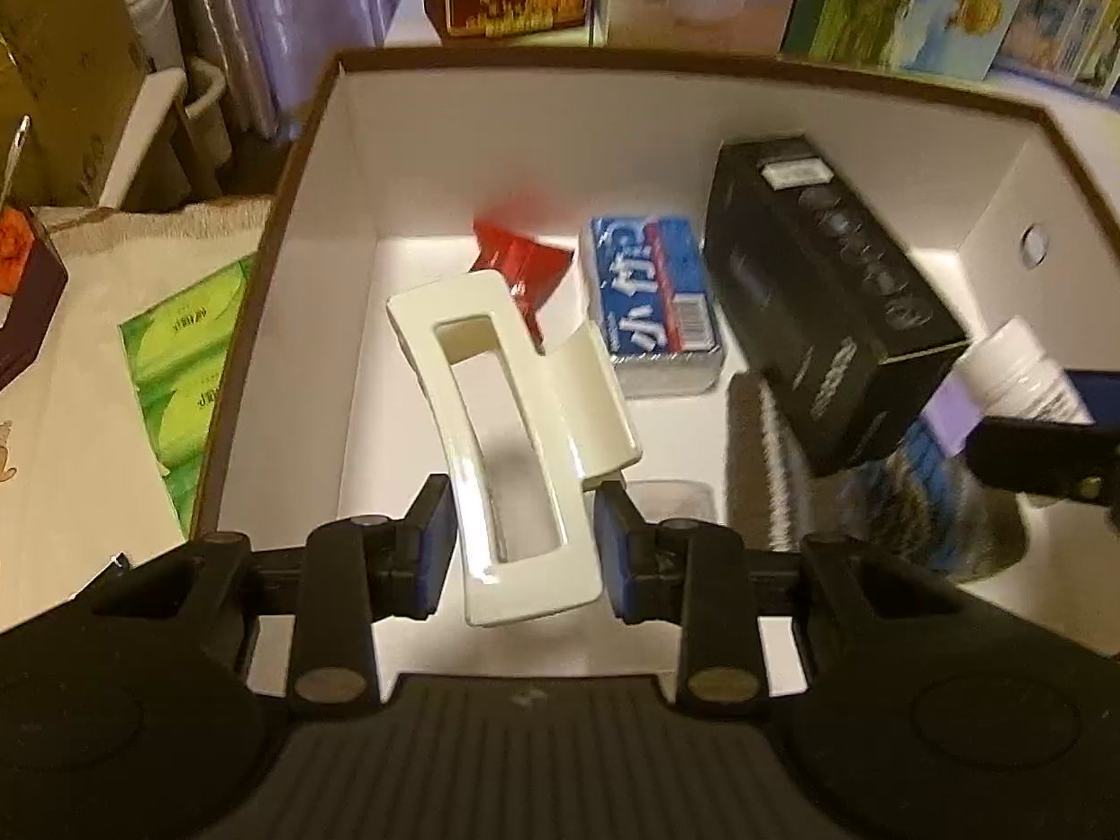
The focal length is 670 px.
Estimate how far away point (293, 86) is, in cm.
149.0
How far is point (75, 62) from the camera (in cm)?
77.0
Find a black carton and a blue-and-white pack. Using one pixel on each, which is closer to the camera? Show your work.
Black carton: pixel (853, 341), depth ≈ 21.1 cm
Blue-and-white pack: pixel (653, 309), depth ≈ 28.4 cm
Compare the depths: 21.1 < 28.4
Closer to the camera: black carton
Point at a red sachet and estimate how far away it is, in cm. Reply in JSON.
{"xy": [533, 268], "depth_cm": 30.8}
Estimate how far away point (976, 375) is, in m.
0.143
